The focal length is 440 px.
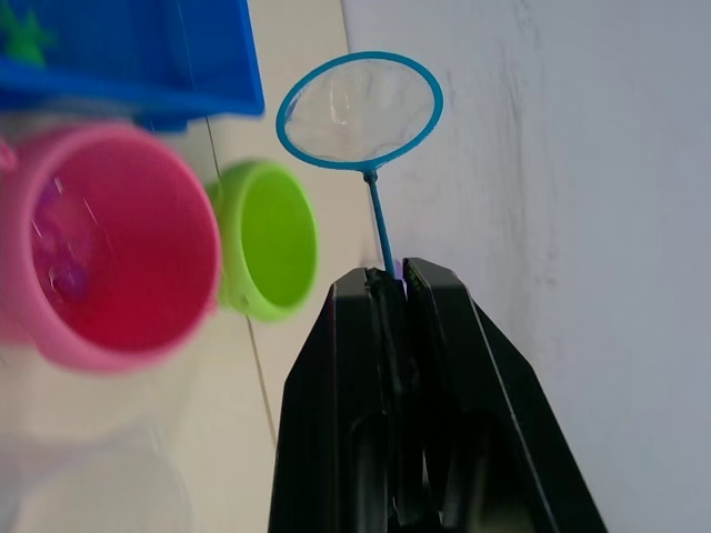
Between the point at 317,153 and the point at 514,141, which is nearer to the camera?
the point at 317,153

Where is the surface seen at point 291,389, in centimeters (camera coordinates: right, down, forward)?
(-0.9, 1.8, 6.2)

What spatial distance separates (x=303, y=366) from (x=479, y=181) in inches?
28.11

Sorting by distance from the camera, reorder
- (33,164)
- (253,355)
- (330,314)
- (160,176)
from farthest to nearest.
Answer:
(253,355) → (160,176) → (33,164) → (330,314)

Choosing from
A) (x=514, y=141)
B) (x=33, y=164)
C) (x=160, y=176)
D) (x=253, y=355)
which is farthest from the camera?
(x=514, y=141)

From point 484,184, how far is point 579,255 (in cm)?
18.9

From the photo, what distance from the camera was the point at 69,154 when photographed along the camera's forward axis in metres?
0.184

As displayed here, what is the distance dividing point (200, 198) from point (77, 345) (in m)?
0.097

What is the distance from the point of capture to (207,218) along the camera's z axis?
0.805 feet

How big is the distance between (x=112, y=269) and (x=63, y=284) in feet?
0.085

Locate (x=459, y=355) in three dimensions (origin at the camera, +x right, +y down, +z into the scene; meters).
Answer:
(0.015, 0.013, 0.062)

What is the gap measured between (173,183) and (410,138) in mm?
129

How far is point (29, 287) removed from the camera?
0.163m

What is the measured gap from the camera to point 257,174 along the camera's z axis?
0.288m

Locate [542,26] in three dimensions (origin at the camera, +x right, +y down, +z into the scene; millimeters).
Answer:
(268, -341, 625)

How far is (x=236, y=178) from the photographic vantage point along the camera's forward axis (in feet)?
0.920

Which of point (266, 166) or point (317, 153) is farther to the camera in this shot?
point (266, 166)

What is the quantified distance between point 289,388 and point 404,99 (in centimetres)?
16.3

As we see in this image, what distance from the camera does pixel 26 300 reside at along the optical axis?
0.539 feet

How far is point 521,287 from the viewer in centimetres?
74.7

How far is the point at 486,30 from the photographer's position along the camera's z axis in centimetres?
65.9

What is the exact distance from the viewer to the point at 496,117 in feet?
2.267
